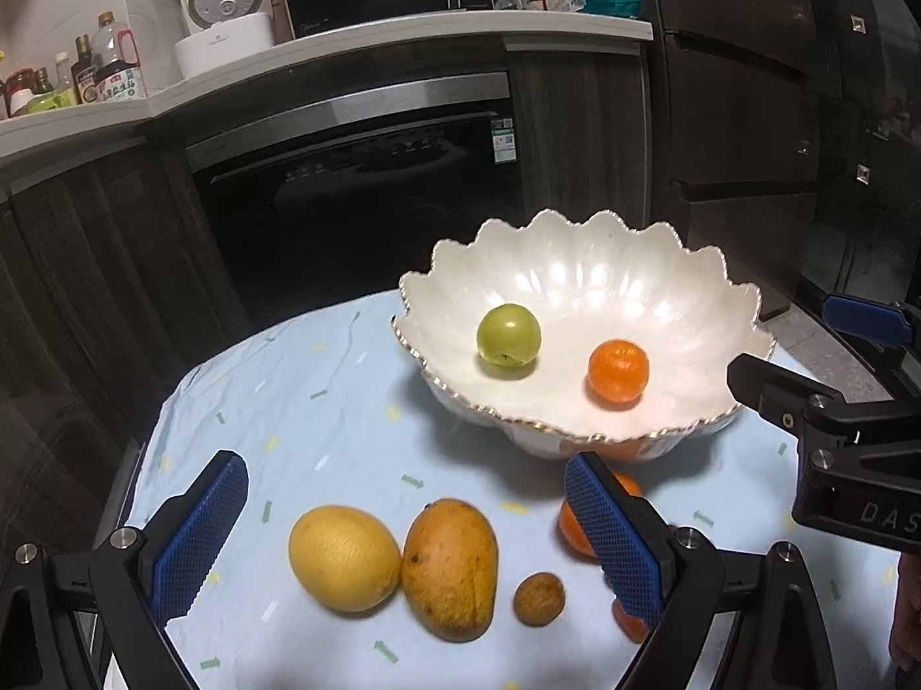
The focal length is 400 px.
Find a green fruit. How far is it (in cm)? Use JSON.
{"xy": [507, 334], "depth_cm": 27.6}
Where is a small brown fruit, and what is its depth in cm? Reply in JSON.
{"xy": [539, 599], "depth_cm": 15.0}
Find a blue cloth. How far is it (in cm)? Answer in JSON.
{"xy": [293, 421], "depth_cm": 30.4}
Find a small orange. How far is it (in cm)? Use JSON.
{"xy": [619, 370], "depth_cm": 23.4}
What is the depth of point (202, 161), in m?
0.588
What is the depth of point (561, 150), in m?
0.681
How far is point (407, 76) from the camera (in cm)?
57.1
